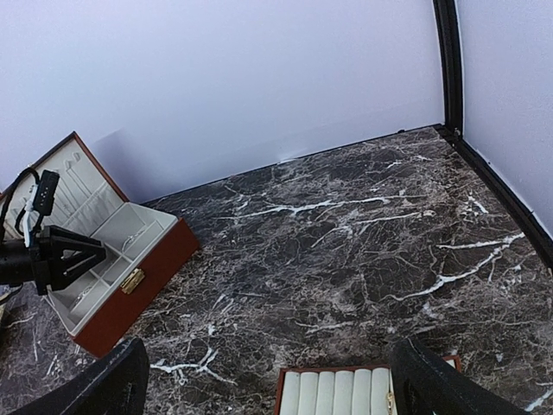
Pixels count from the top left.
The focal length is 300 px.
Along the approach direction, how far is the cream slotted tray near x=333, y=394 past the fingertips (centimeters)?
~5.8 centimeters.

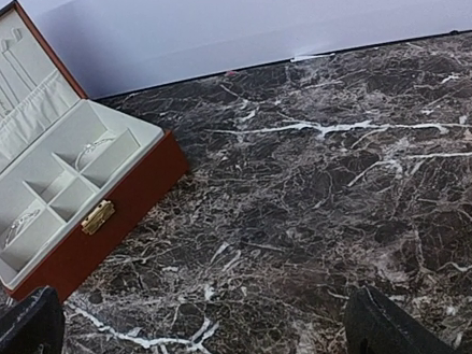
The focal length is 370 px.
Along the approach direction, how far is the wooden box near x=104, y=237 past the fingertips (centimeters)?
~20.1 centimeters.

